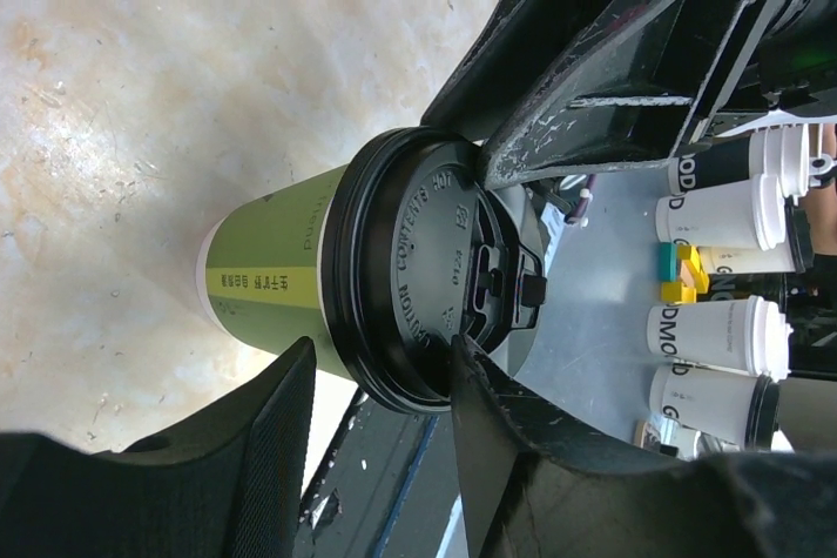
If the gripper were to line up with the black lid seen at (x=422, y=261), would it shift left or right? Right, that's it.
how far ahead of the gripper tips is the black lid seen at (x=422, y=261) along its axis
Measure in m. 0.012 m.
